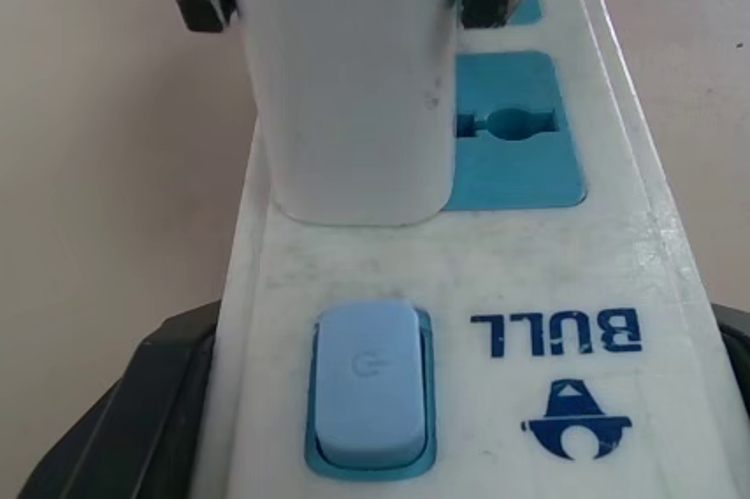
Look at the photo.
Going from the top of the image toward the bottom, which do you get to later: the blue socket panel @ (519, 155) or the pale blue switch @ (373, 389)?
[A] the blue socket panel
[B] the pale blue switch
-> B
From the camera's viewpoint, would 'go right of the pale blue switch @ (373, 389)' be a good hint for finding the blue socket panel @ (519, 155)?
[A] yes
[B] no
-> A
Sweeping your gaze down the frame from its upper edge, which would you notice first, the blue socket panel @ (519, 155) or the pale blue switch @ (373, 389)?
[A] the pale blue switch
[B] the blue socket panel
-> B
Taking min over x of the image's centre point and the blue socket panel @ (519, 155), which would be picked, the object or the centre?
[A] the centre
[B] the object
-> A
